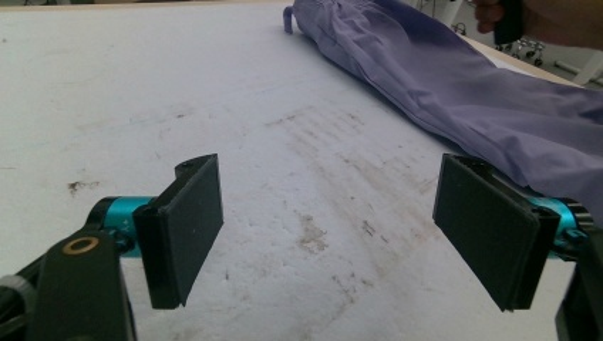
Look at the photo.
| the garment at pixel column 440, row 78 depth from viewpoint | 30 centimeters |
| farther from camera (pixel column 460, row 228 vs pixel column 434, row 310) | pixel column 434, row 310 |
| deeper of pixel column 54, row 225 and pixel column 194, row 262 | pixel column 54, row 225 |
